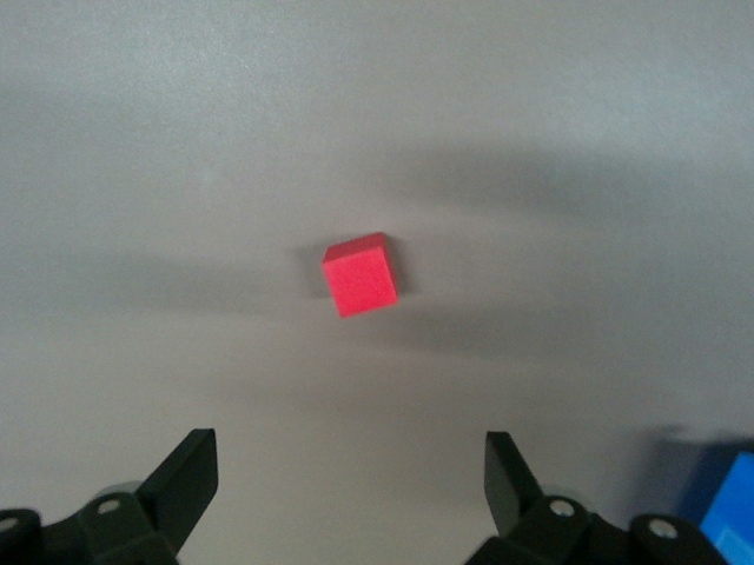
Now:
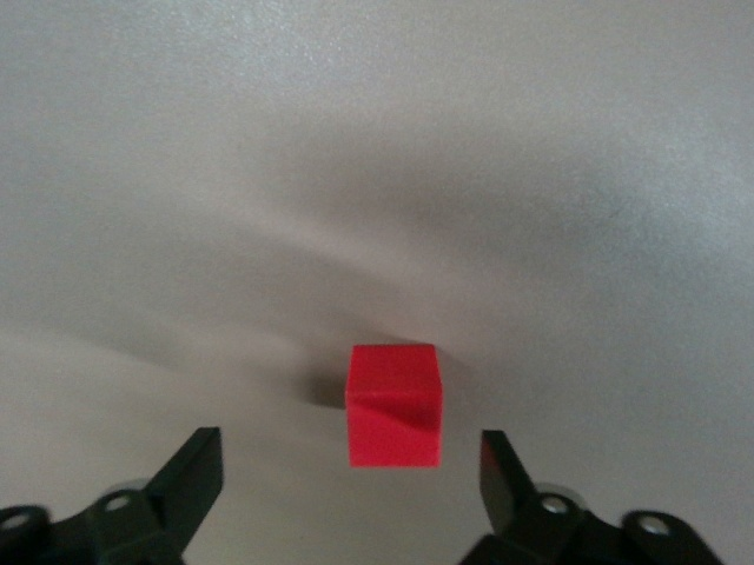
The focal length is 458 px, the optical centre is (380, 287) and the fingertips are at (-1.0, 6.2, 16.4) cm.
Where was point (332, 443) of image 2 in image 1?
[324, 326]
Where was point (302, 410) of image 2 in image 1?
[295, 309]
